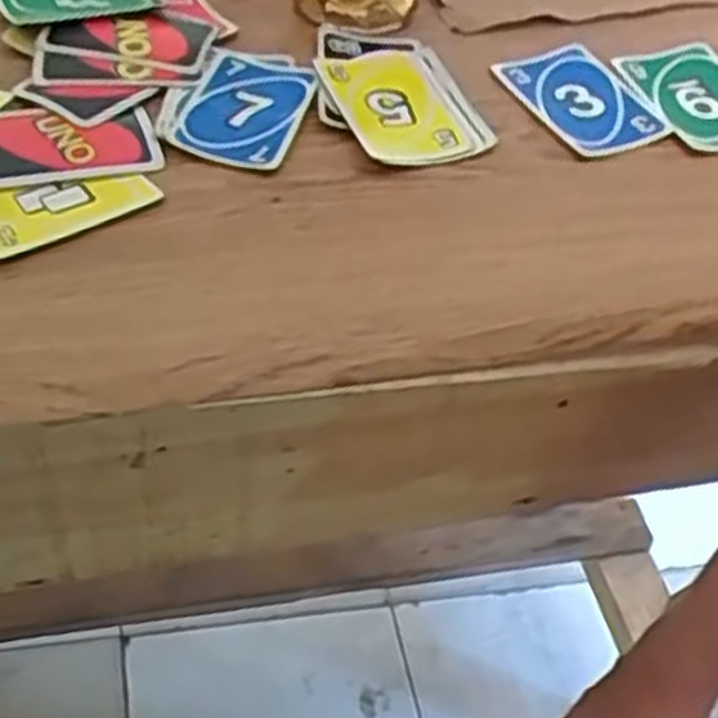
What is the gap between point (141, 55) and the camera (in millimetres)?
531

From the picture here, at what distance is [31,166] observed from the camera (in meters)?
0.463

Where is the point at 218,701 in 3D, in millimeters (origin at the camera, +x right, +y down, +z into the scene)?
(-141, 346, 998)

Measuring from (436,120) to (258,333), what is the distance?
167mm

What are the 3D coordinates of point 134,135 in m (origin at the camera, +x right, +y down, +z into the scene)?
(-0.107, -0.105, 0.494)

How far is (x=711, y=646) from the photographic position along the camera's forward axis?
46.5cm

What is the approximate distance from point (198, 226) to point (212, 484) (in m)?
0.116

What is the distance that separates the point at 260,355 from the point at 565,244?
0.153 m

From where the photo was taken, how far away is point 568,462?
52.3cm

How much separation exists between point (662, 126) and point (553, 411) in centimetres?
16.0

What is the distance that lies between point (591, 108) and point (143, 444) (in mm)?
289

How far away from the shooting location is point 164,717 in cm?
97.3

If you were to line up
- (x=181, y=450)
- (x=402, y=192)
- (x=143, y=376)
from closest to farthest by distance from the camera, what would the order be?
1. (x=143, y=376)
2. (x=181, y=450)
3. (x=402, y=192)

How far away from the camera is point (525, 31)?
0.596m

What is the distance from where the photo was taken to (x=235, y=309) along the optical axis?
42.5 centimetres

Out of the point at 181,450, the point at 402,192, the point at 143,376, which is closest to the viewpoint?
the point at 143,376

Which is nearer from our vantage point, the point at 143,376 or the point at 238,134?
the point at 143,376

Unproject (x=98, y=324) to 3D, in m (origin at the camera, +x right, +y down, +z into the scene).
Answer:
(-0.105, -0.014, 0.412)

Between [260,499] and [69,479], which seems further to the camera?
[260,499]

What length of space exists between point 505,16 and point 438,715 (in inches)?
27.29

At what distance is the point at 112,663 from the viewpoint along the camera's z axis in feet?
3.307

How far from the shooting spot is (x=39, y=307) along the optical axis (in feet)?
1.351

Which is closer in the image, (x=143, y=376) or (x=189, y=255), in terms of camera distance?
(x=143, y=376)
